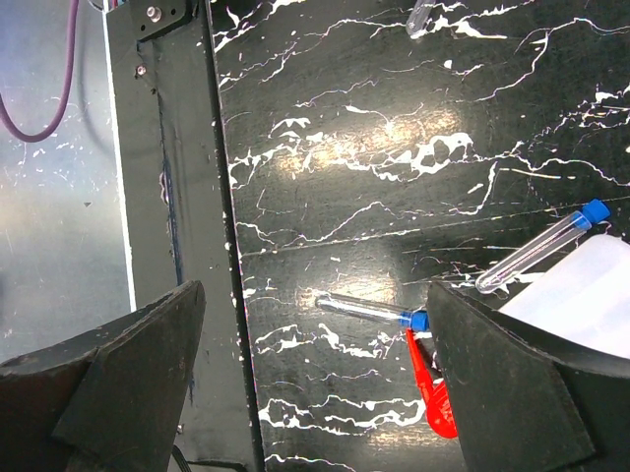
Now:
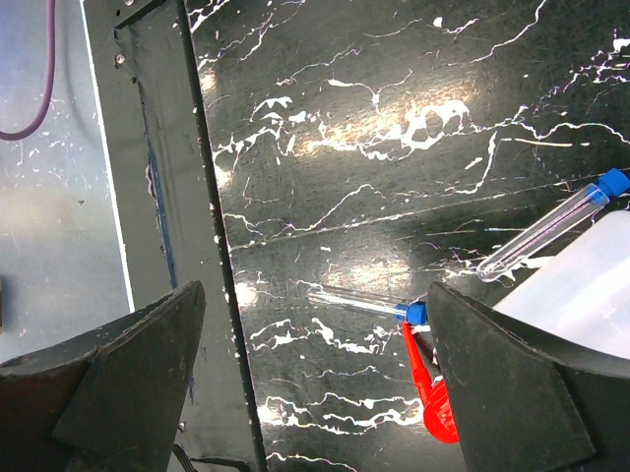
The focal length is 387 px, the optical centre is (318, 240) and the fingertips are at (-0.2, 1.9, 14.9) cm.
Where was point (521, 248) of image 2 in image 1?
[515, 264]
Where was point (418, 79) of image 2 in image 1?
[429, 111]
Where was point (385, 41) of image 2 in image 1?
[400, 76]
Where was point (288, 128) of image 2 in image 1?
[305, 146]
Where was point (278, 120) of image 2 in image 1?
[295, 138]
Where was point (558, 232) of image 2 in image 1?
[548, 252]
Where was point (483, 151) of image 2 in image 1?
[484, 178]
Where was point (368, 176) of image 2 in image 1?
[379, 194]
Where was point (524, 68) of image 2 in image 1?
[521, 109]
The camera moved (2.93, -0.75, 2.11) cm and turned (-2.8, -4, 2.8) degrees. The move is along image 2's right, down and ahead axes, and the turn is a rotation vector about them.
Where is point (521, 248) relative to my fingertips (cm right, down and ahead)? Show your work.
Same point in image 1: (515, 264)
Lens distortion: small
With the camera's turn undone = (515, 264) rotated by (2.8, 4, -2.8) degrees = (551, 235)
Disparity in x = 551 − 521 = 30 px
Pixels from centre = 551 − 318 = 233 px
Depth = (focal length × move right − pixels from centre × move ahead) ÷ disparity = (387 × 2.93 − 233 × 2.11) ÷ 30 = (1133.91 − 491.63) ÷ 30 = 642.28 ÷ 30 = 21.4 cm
Right of the camera = (x − centre x) × depth ÷ focal length = (521 − 318) × 21.4 ÷ 387 = 11.2 cm
Down from the camera = (y − centre y) × depth ÷ focal length = (248 − 240) × 21.4 ÷ 387 = 0.4 cm
Offset = (right, down, depth) − fingertips = (11.2, 0.4, 21.4) − (-0.2, 1.9, 14.9) = (11.4, -1.5, 6.5) cm
Between the fingers? no
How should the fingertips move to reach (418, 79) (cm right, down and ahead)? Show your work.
Same point in image 1: (429, 111)
Lens distortion: small
With the camera's turn undone = (429, 111) rotated by (2.8, 4, -2.8) degrees = (454, 80)
Disparity in x = 454 − 418 = 36 px
Pixels from centre = 454 − 318 = 136 px
Depth = (focal length × move right − pixels from centre × move ahead) ÷ disparity = (387 × 2.93 − 136 × 2.11) ÷ 36 = (1133.91 − 286.96) ÷ 36 = 846.95 ÷ 36 = 23.5 cm
Right of the camera = (x − centre x) × depth ÷ focal length = (418 − 318) × 23.5 ÷ 387 = 6.1 cm
Down from the camera = (y − centre y) × depth ÷ focal length = (79 − 240) × 23.5 ÷ 387 = -9.8 cm
Offset = (right, down, depth) − fingertips = (6.1, -9.8, 23.5) − (-0.2, 1.9, 14.9) = (6.3, -11.7, 8.6) cm
Between the fingers? no
